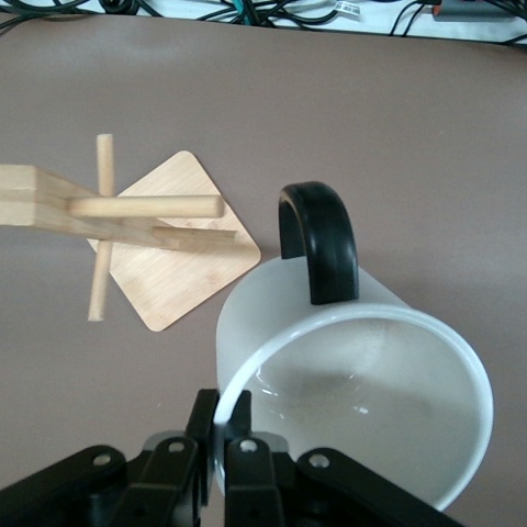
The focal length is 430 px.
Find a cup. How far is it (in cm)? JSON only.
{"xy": [351, 372], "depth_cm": 20.5}
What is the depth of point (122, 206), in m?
0.192
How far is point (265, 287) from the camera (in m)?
0.163
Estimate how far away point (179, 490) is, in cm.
9.4
